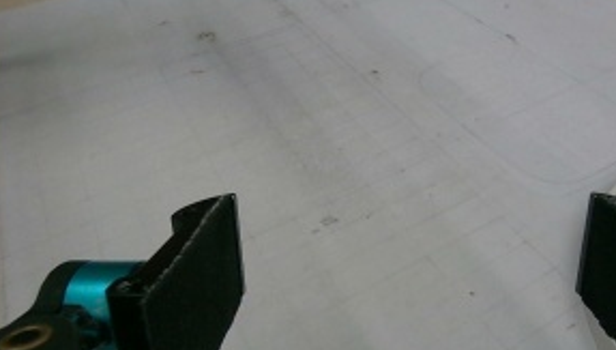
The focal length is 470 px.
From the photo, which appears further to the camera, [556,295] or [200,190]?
[200,190]

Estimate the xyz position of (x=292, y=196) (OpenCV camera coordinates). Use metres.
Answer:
(-0.008, 0.012, 0.265)

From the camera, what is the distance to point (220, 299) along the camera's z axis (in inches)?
3.55

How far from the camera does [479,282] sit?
8.18 inches

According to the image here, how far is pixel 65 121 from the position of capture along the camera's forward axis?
346 mm

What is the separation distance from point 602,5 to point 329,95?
263 mm

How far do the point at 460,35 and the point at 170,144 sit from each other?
23.9 cm

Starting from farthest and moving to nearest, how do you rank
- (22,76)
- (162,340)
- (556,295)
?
1. (22,76)
2. (556,295)
3. (162,340)

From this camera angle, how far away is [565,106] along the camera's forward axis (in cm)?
29.2

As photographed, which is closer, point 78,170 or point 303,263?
point 303,263

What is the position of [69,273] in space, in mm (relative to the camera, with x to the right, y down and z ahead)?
(-38, 16, 79)

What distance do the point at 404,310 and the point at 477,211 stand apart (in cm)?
7.1

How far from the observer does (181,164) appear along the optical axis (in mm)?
297

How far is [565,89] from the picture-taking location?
306 millimetres

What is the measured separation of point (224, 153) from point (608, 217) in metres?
0.24

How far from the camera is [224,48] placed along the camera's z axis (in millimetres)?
398

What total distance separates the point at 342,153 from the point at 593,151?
0.15 metres

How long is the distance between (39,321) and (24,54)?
429mm

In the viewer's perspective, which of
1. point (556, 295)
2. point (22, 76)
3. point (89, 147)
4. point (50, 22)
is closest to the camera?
point (556, 295)

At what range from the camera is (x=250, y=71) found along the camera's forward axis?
1.202 feet

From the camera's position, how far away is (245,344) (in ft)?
0.67

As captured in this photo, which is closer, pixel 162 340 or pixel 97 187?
pixel 162 340

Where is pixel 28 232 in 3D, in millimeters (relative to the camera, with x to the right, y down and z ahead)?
(-150, 32, 270)
